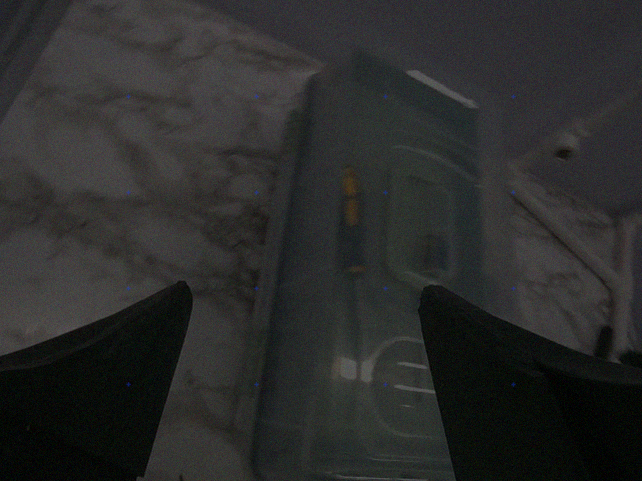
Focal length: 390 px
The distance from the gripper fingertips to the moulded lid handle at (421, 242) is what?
8 inches
